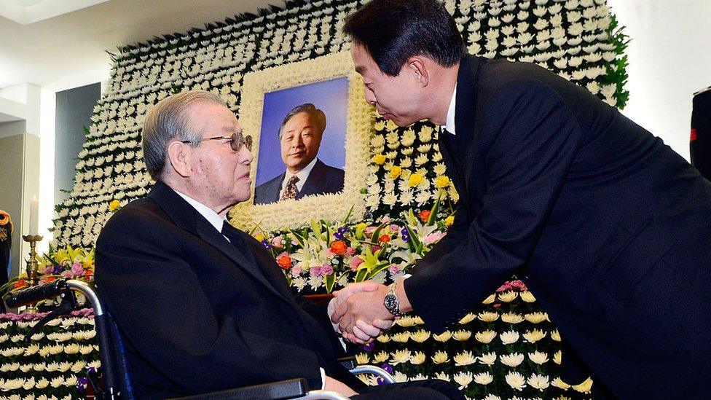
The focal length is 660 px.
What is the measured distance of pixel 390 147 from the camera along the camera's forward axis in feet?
16.5

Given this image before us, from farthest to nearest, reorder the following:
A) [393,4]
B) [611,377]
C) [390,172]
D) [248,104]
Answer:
1. [248,104]
2. [390,172]
3. [393,4]
4. [611,377]

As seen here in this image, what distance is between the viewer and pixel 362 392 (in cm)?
206

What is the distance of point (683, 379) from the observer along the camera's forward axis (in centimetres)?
159

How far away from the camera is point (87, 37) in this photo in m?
7.03

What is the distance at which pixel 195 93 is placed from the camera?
2414 millimetres

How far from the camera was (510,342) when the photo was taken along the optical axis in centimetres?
286

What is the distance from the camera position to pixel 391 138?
16.4ft

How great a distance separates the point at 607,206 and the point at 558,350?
1.26 metres

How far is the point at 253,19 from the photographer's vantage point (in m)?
6.50

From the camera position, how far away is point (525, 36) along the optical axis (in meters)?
4.91

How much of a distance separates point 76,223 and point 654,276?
5.87m

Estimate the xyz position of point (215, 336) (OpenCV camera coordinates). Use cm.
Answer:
(-37, 36, 175)

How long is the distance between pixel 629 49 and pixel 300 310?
385 cm

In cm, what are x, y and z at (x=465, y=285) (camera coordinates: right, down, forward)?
(30, 24, 183)

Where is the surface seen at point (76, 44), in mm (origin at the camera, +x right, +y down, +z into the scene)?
(-3020, -1685, 7137)

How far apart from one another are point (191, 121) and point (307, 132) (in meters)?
3.14

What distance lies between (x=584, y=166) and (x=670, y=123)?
3379 mm

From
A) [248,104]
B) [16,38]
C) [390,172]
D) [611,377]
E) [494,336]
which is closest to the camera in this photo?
[611,377]

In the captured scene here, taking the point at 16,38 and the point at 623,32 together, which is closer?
the point at 623,32

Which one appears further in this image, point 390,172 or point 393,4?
point 390,172

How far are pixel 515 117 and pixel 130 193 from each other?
201 inches
